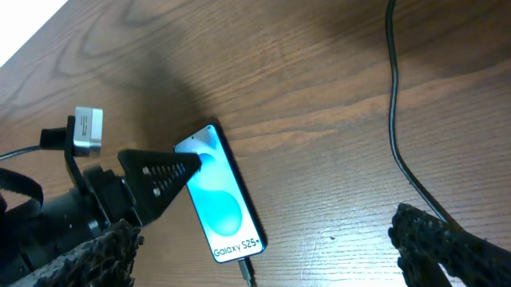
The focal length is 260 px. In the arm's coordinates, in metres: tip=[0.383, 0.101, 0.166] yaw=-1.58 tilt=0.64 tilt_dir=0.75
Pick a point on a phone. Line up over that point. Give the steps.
Phone: pixel (219, 194)
Going straight down, the gripper lands at: (337, 181)
Offset right in the image: about -0.132 m
Offset up in the image: about -0.022 m
Image right, in the arm's axes = (cos(yaw), sin(yaw)) = (cos(-1.58), sin(-1.58)) = (-0.009, -1.000)
Image up, in the arm's axes = (-sin(yaw), cos(yaw)) = (1.000, -0.009)
Move = offset right * image right + offset up * image up = -0.132 * (-0.009, -1.000) + (-0.022) * (1.000, -0.009) = (-0.021, 0.132) m
Target = tip + move = (0.383, 0.101) + (-0.021, 0.132) = (0.362, 0.233) m
Distance to move = sqrt((-0.021)^2 + 0.132^2) = 0.134 m
Lined up before moving (within 0.02 m)? 0.134 >= 0.02, so no
